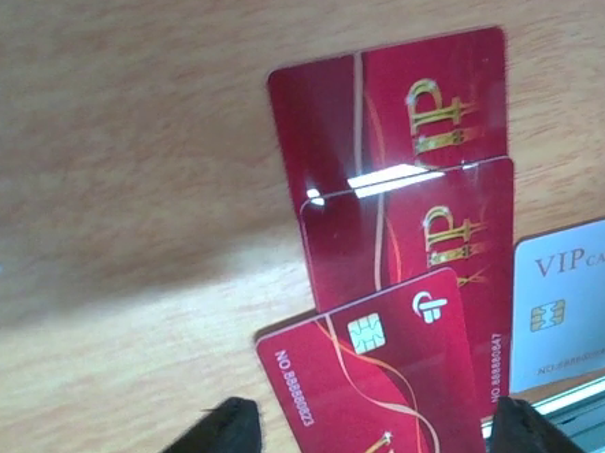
Input: Is the 5 cm opening of the gripper too small for the red credit card at column 423, row 104?
Output: no
Input: Judging by the image, which way, down or up, should the red VIP card at column 371, row 379 go to reach the red credit card at column 423, row 104?
Output: up
Input: Should the red credit card at column 423, row 104 go left or right if it is to be horizontally centred in this photo?
Output: left
